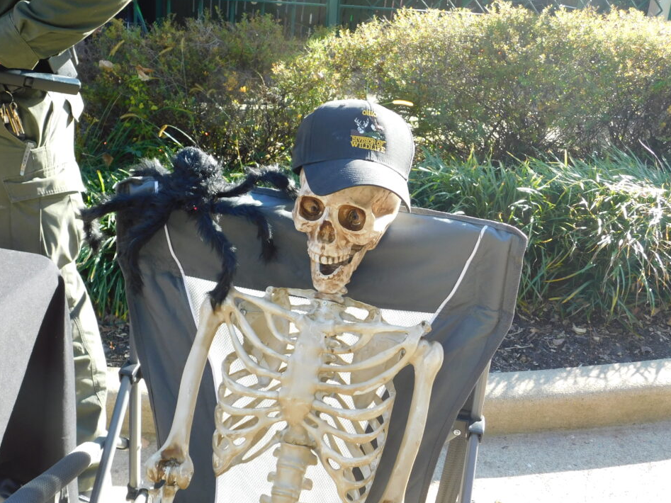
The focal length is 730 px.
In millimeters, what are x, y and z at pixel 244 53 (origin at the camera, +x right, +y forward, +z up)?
(-599, 4824, 1297)

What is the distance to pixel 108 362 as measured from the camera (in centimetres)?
351

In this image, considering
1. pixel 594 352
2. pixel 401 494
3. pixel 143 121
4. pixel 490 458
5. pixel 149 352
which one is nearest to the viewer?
pixel 401 494

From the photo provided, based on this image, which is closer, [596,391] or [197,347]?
[197,347]

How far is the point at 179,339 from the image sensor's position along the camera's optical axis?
83.1 inches

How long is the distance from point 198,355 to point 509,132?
353cm

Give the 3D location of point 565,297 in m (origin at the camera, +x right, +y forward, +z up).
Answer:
(1.23, 3.90, -0.24)

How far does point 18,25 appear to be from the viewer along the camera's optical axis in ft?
7.39

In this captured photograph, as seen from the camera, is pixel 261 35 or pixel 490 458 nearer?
pixel 490 458

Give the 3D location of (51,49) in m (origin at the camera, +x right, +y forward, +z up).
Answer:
(-0.91, 2.37, 0.65)

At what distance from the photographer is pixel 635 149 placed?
513cm

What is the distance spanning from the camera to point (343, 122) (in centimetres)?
183

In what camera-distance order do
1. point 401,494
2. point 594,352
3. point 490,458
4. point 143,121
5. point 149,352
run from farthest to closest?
1. point 143,121
2. point 594,352
3. point 490,458
4. point 149,352
5. point 401,494

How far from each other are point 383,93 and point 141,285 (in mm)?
3203

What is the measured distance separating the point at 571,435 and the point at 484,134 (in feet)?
7.18

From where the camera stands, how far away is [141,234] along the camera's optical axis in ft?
6.62

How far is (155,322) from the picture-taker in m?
2.12

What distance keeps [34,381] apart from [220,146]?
2907mm

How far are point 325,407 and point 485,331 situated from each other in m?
0.48

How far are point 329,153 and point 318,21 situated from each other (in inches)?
266

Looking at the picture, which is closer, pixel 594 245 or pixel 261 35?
pixel 594 245

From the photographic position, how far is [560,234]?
3.93 meters

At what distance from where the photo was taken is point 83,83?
4.77 m
